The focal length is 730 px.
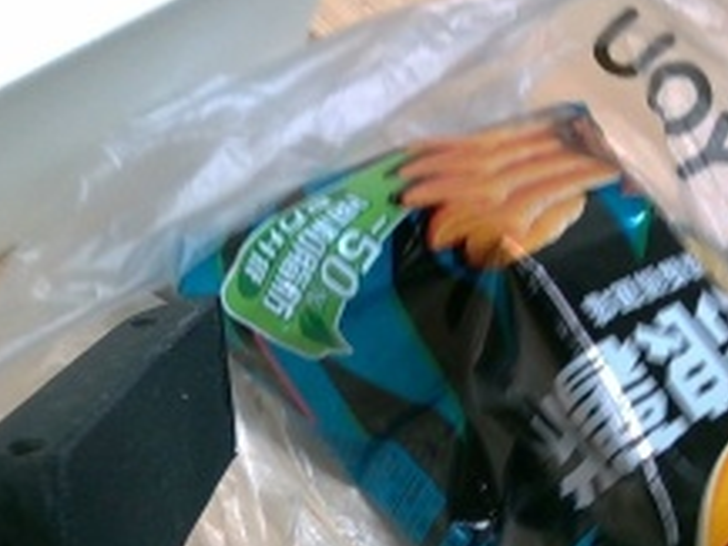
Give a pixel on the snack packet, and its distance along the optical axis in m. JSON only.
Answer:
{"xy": [572, 383], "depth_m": 0.136}

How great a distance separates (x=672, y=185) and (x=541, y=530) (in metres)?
0.163

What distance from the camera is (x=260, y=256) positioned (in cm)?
18.3

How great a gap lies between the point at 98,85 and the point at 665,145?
0.191 metres

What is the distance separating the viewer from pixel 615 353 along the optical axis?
13.4 cm

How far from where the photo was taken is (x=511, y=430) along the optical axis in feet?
0.527

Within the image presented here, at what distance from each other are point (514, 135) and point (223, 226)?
0.080 metres

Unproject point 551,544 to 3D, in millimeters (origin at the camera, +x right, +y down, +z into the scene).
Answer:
(38, 55, 142)

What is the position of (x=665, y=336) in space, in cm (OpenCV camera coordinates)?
(5.9, 1.3, 13.7)

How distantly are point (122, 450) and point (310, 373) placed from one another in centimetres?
11.3

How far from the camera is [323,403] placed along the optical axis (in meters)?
0.194

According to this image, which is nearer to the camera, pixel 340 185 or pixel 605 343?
pixel 605 343

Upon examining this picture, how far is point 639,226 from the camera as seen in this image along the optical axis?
15.4 cm

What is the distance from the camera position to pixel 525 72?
25.5cm

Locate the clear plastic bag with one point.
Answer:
(270,145)

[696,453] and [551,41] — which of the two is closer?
[696,453]

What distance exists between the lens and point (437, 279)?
0.157 metres

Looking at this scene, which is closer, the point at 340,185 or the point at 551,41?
the point at 340,185

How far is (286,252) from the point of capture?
178mm
